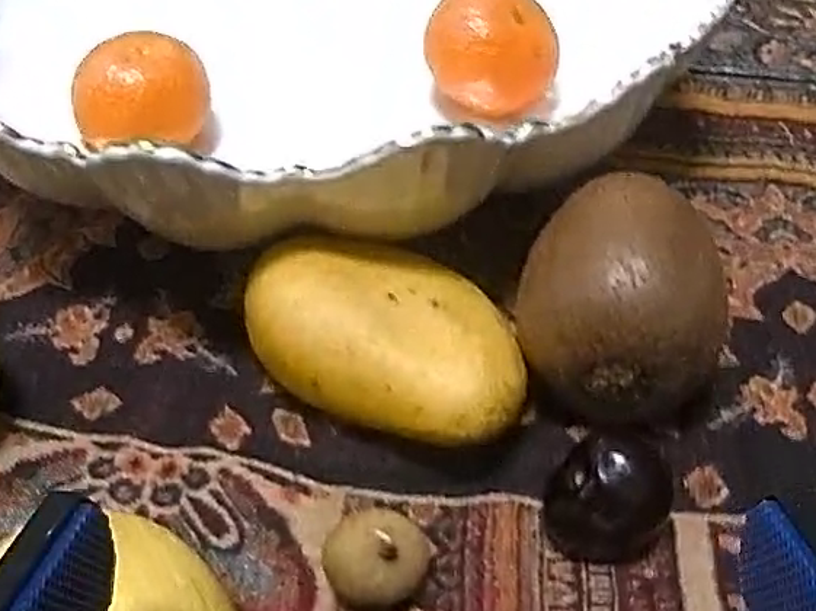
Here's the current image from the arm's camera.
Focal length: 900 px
Q: If you sort the kiwi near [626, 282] and the mango by negative x ascending, which is at index 0, the mango or the kiwi?
A: the kiwi
Q: Which way, leftward or rightward in the camera's view, must the mango be slid to knock into the kiwi?
A: rightward
